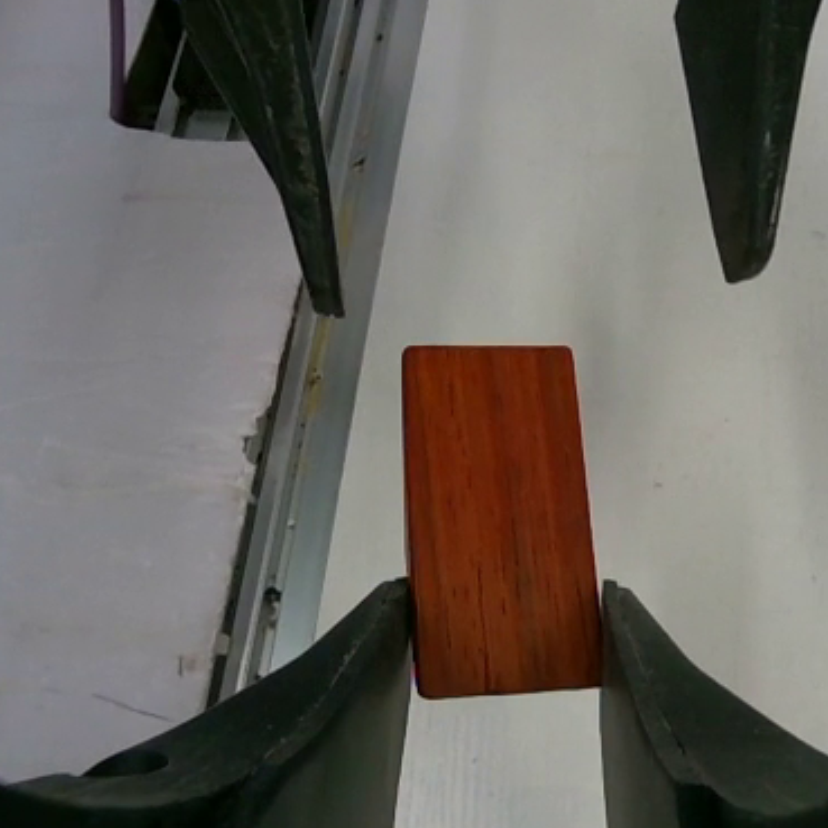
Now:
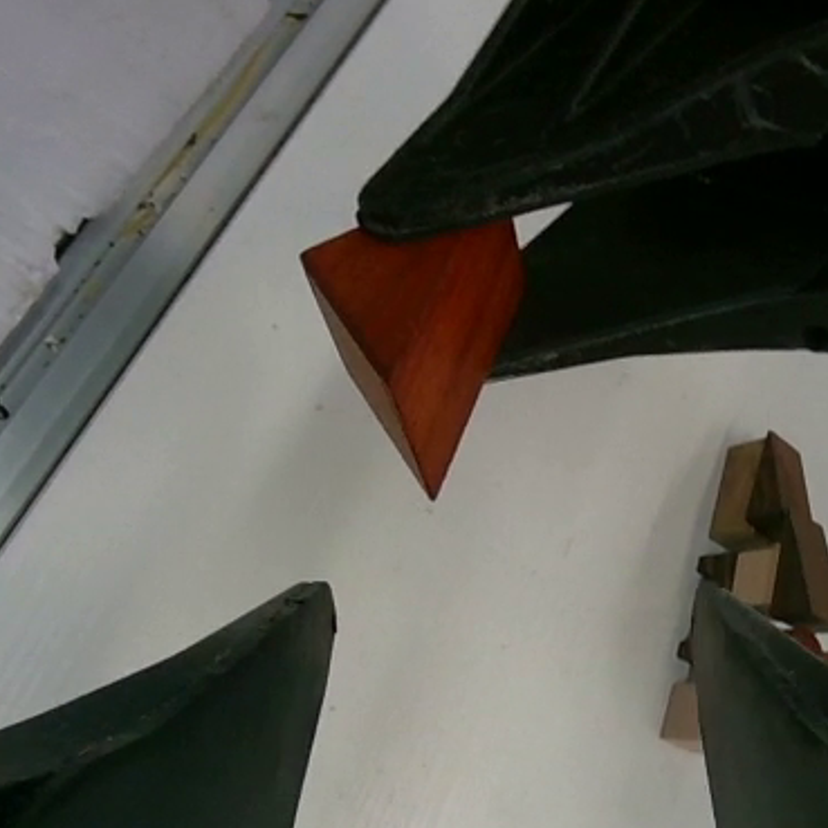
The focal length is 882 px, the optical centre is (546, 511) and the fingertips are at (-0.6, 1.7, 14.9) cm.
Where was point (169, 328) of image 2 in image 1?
[354, 455]
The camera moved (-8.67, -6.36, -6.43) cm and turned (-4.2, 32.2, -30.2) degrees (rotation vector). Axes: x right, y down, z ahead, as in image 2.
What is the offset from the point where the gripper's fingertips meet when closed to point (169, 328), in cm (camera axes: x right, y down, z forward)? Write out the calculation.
Match in image 1: (354, 455)
Lens distortion: small
Corrected for the turn = (354, 455) rotated by (4.2, -32.2, 30.2) degrees = (-188, 79)
Parallax in x = -188 - 169 = -357 px
Pixels from centre = -188 - 546 = -734 px
Depth = (focal length * move right - pixels from centre * move ahead) / parallax = (882 * (-8.67) - (-734) * (-6.43)) / (-357) = (-7646.94 - 4719.62) / (-357) = -12366.56 / (-357) = 34.6 cm
Right of the camera = (x - centre x) * depth / focal length = (169 - 546) * 34.6 / 882 = -14.8 cm
Down from the camera = (y - centre y) * depth / focal length = (328 - 511) * 34.6 / 882 = -7.2 cm
From the fingertips = (right, down, depth) - fingertips = (-14.8, -7.2, 34.6) - (-0.6, 1.7, 14.9) = (-14.2, -8.9, 19.7) cm
Between the fingers? no
